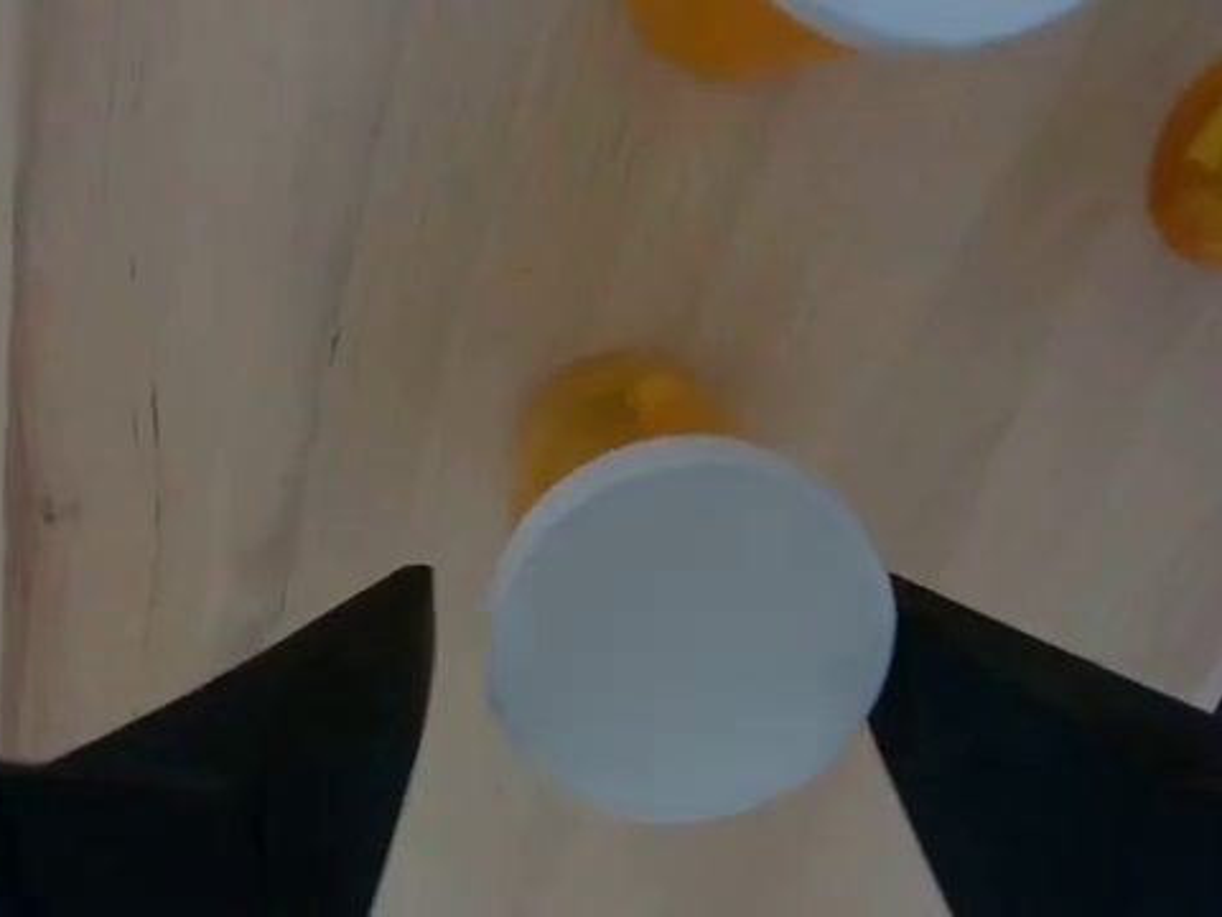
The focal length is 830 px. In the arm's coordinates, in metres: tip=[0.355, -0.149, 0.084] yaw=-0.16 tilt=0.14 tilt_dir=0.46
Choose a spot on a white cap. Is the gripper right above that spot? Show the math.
White cap: at (693, 607)
Where the gripper would land: (654, 609)
Offset right in the picture: about -0.001 m
Offset up in the picture: about 0.011 m
Picture right, in the arm's axes = (cos(yaw), sin(yaw)) = (cos(-0.16), sin(-0.16)) = (0.987, -0.159)
Picture up, in the arm's axes = (-sin(yaw), cos(yaw)) = (0.159, 0.987)
Move = offset right * picture right + offset up * picture up = -0.001 * (0.987, -0.159) + 0.011 * (0.159, 0.987) = (0.001, 0.011) m
Target = tip + move = (0.355, -0.149) + (0.001, 0.011) = (0.356, -0.138) m
Distance to move = sqrt(0.001^2 + 0.011^2) = 0.011 m
Lined up (within 0.02 m)? 0.011 < 0.02, so yes
